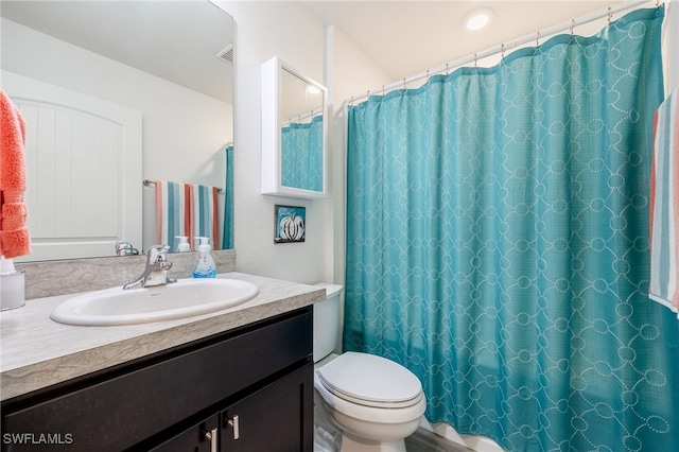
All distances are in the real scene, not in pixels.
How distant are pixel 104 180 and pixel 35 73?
1.04 ft

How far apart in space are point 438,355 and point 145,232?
1.43 metres

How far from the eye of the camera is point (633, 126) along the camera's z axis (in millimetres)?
1005

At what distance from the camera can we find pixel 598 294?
1.06m

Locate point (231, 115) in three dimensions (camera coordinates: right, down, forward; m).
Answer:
(-0.47, -0.48, 1.20)

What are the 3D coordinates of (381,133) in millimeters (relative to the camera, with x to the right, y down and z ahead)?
(247, -547, 1619)

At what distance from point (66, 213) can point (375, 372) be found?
4.06 feet

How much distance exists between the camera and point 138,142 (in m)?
0.95

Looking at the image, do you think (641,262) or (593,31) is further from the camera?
(593,31)

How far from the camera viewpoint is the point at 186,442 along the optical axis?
0.57 m

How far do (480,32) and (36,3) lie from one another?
6.93 feet

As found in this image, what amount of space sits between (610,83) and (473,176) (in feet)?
1.83

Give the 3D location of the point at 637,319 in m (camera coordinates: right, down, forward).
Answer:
(1.08, 0.34, 1.00)

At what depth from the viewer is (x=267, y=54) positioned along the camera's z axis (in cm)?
138

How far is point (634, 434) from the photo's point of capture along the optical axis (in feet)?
3.31

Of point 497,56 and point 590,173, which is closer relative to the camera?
point 590,173

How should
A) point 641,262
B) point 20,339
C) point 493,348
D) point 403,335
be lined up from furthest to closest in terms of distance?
point 403,335, point 493,348, point 641,262, point 20,339

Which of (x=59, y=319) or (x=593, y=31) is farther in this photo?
(x=593, y=31)

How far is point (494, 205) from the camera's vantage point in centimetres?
127

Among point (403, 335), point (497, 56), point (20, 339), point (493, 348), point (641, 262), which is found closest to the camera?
point (20, 339)

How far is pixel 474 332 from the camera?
1317 mm

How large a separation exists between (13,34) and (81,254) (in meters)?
0.61

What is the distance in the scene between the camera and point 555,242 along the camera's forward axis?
111cm
